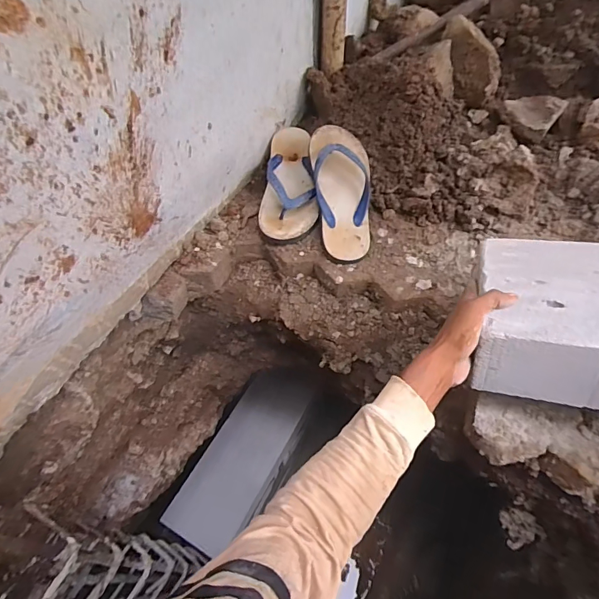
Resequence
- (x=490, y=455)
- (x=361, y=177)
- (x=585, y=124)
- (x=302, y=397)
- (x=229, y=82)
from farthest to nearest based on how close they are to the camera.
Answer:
(x=302, y=397)
(x=585, y=124)
(x=361, y=177)
(x=229, y=82)
(x=490, y=455)

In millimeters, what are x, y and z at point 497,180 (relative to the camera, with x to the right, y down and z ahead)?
(365, -219, 763)

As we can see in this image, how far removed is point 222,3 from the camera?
563 millimetres

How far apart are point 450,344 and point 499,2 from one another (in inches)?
35.56

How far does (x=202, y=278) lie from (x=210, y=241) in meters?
0.067

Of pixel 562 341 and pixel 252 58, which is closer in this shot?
pixel 562 341

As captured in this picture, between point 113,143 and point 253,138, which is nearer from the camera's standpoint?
point 113,143

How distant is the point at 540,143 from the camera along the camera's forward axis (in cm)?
85.7

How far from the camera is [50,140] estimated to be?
0.429 meters

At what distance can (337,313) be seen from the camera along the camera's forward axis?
2.378 ft

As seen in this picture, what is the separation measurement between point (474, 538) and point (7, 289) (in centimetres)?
147.9

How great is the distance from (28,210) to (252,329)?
0.455 meters

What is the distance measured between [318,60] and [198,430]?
841mm

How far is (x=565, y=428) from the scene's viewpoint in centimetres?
55.2

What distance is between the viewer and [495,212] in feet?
2.522

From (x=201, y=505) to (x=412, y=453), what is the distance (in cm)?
93.0

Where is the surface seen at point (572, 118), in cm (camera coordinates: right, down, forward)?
(56.7, -37.6, 86.1)

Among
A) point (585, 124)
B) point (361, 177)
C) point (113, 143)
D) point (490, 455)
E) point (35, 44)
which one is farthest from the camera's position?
point (585, 124)

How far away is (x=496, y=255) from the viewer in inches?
21.91

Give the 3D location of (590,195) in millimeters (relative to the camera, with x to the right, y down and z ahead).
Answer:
(543, -194, 775)

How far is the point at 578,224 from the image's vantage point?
0.751 m

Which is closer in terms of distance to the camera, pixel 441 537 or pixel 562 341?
pixel 562 341

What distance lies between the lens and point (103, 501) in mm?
851
